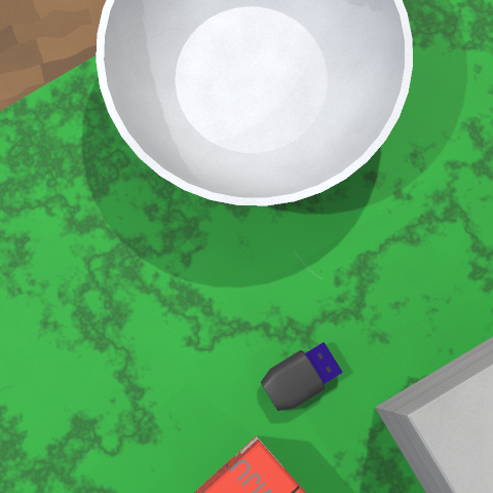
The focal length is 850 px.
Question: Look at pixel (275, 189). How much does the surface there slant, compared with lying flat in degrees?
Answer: 63 deg

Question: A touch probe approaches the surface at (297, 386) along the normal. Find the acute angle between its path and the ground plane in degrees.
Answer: 90 deg

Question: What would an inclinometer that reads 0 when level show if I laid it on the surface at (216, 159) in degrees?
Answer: 40 deg

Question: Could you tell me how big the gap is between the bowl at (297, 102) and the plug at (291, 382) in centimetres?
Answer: 6.0 cm

